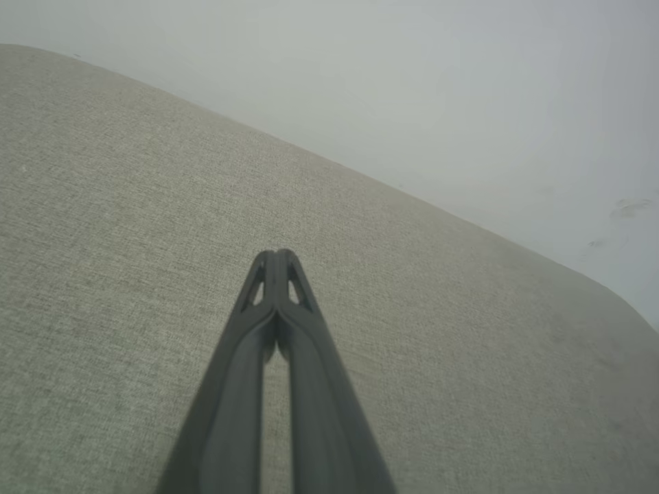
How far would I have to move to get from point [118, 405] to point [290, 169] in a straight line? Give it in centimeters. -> roughly 29.4cm
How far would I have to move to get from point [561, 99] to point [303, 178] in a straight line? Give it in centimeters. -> roughly 51.6cm
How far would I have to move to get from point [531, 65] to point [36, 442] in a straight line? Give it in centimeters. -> roughly 74.1cm
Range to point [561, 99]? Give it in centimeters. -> roughly 60.7cm
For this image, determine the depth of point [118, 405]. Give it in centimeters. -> roughly 14.8cm
